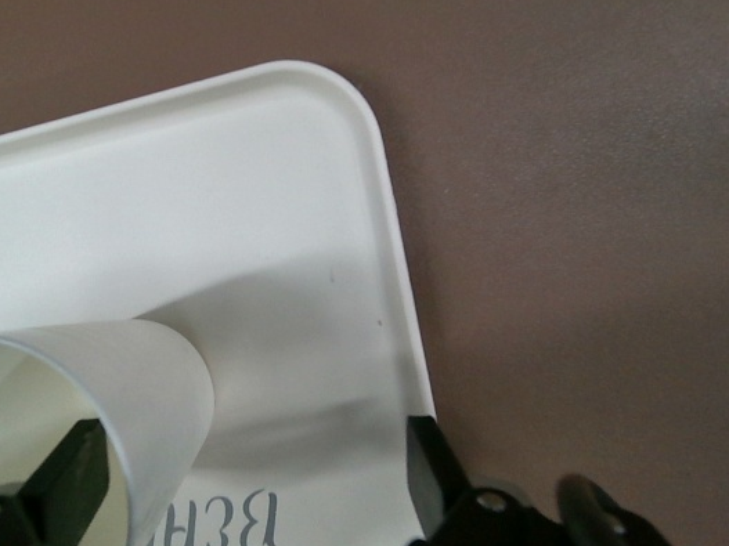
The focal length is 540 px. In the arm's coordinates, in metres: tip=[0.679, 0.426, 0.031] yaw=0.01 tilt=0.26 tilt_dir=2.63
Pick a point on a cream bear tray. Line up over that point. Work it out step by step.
Cream bear tray: pixel (219, 209)
Where the gripper would land: (271, 408)
Error right in the image ≈ -0.017 m
Error up in the image ≈ 0.068 m
Image right, in the arm's axes = (cos(yaw), sin(yaw)) = (cos(0.01), sin(0.01)) = (1.000, 0.010)
Image up, in the arm's axes = (-sin(yaw), cos(yaw)) = (-0.010, 1.000)
Move = error right * image right + error up * image up = -0.017 * (1.000, 0.010) + 0.068 * (-0.010, 1.000) = (-0.018, 0.068) m
Goal = tip + move = (0.679, 0.426) + (-0.018, 0.068) = (0.661, 0.494) m
Distance to move = sqrt((-0.018)^2 + 0.068^2) = 0.070 m
Lined up to begin with (within 0.02 m)? 0.070 >= 0.02, so no
